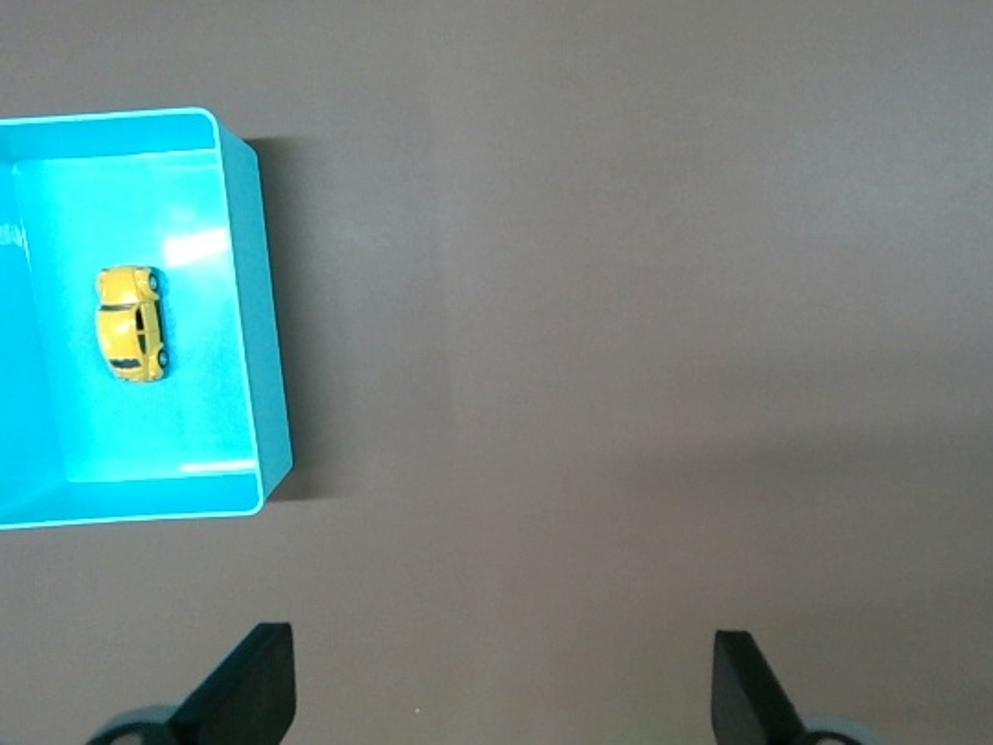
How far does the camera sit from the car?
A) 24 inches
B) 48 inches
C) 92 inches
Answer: A)
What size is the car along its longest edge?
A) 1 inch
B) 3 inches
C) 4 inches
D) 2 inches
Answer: C)
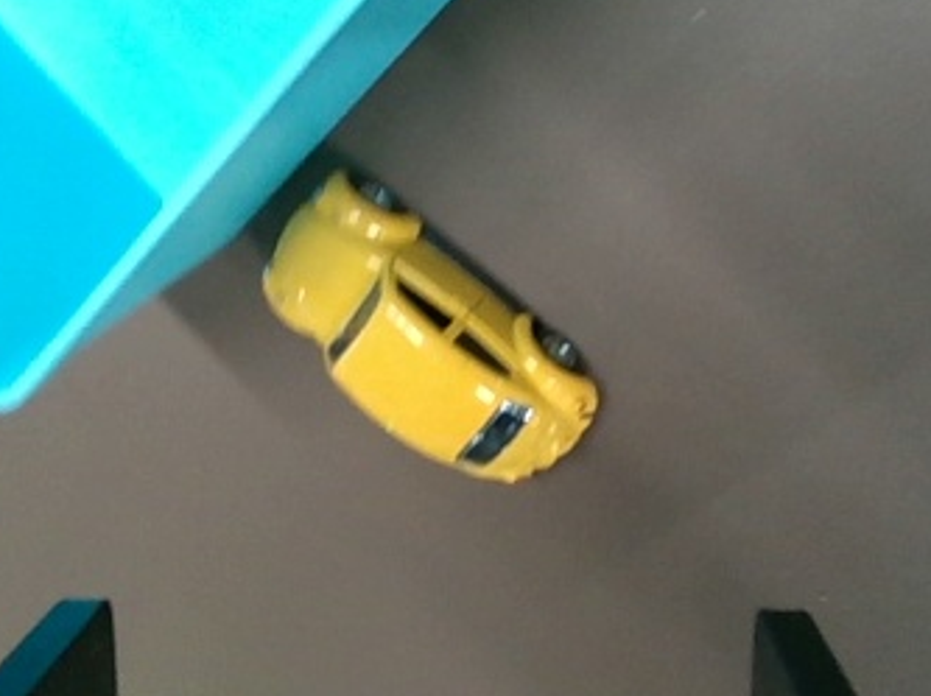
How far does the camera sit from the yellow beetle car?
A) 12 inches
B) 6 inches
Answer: A)
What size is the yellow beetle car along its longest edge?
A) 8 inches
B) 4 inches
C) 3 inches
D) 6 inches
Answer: B)
